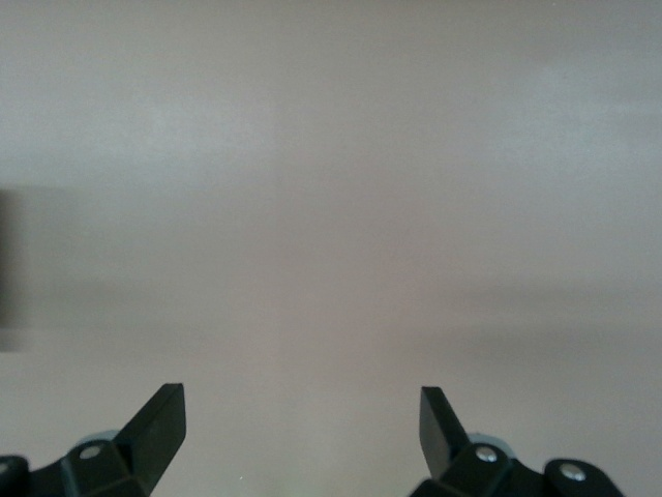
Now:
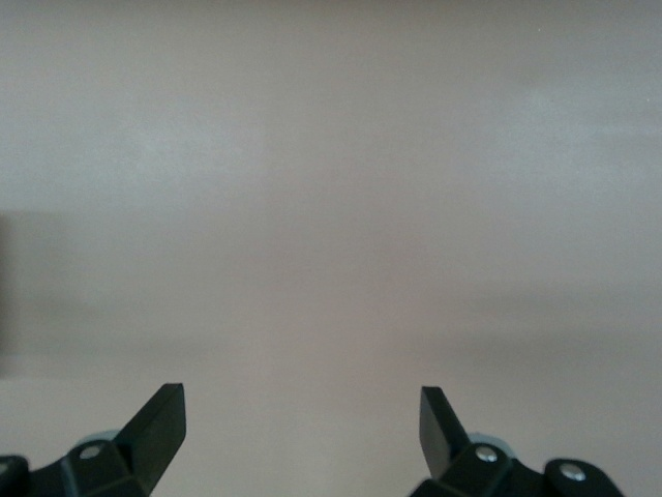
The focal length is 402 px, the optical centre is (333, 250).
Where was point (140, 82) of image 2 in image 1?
[149, 55]
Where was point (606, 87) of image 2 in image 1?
[620, 63]
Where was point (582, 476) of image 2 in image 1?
on the gripper
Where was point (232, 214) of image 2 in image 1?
[241, 190]
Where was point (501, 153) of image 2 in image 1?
[511, 130]
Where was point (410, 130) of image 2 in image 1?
[420, 107]
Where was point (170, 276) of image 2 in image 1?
[179, 252]
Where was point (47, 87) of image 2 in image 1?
[55, 60]
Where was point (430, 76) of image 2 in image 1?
[442, 51]
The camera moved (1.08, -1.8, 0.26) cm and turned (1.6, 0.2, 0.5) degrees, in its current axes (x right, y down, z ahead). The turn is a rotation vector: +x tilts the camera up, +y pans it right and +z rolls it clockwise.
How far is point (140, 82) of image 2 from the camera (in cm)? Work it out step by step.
Same point in image 1: (149, 55)
Lens distortion: small
Without the rotation = (149, 55) rotated by (-1.6, -0.2, -0.5) degrees = (148, 70)
Parallax in y = 70 − 82 = -12 px
Pixels from centre = 70 − 250 = -180 px
Depth = (focal length × move down − pixels from centre × move ahead) / parallax = (402 × (-1.8) − (-180) × 0.26) / (-12) = (-723.6 − (-46.8)) / (-12) = -676.8 / (-12) = 56.4 cm
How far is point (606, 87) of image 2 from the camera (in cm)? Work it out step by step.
Same point in image 1: (620, 63)
Lens distortion: small
Without the rotation = (620, 63) rotated by (-1.6, -0.2, -0.5) degrees = (613, 74)
Parallax in y = 74 − 87 = -13 px
Pixels from centre = 74 − 250 = -176 px
Depth = (focal length × move down − pixels from centre × move ahead) / parallax = (402 × (-1.8) − (-176) × 0.26) / (-13) = (-723.6 − (-45.76)) / (-13) = -677.84 / (-13) = 52.1 cm
